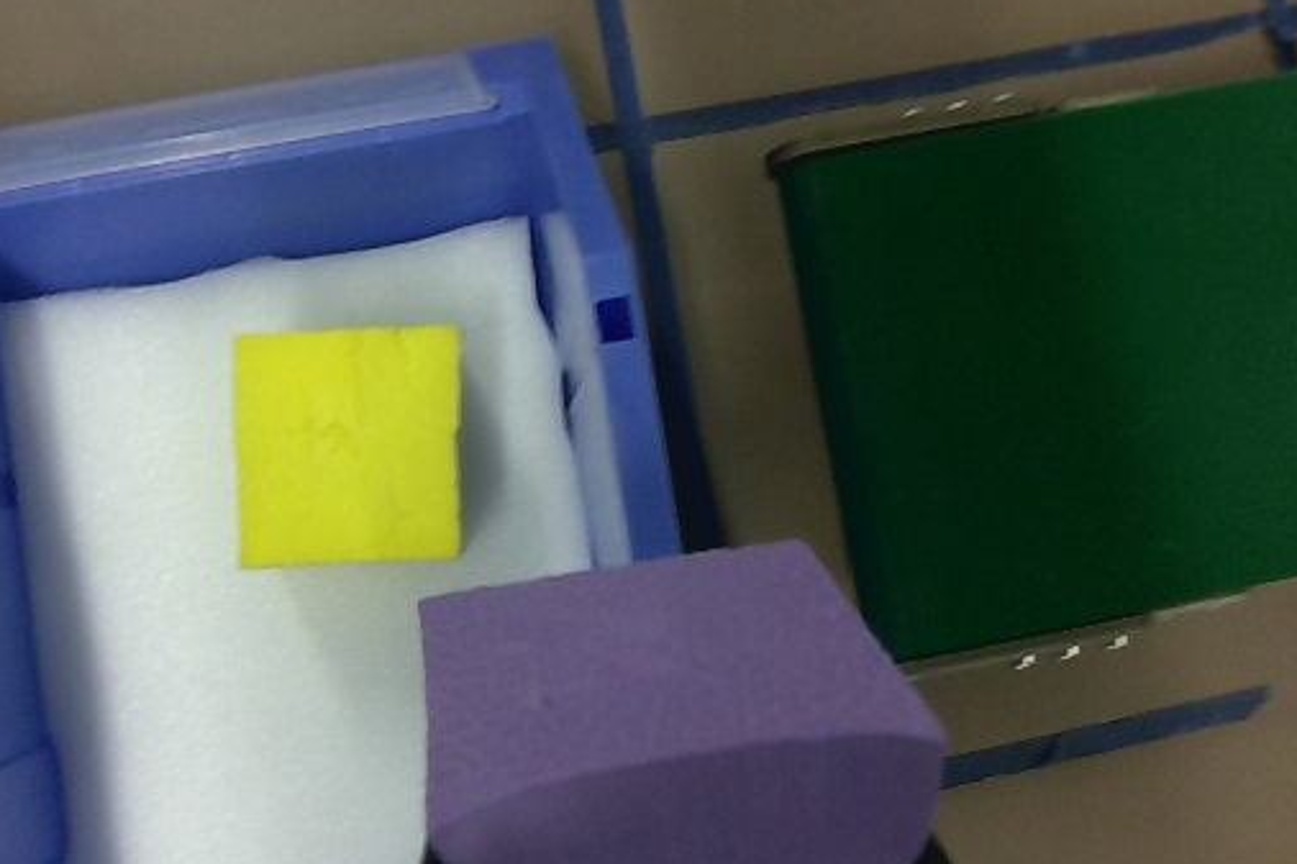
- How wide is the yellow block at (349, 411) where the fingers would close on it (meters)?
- Just about 0.058 meters.
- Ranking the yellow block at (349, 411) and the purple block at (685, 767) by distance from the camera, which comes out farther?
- The yellow block, it's more distant.
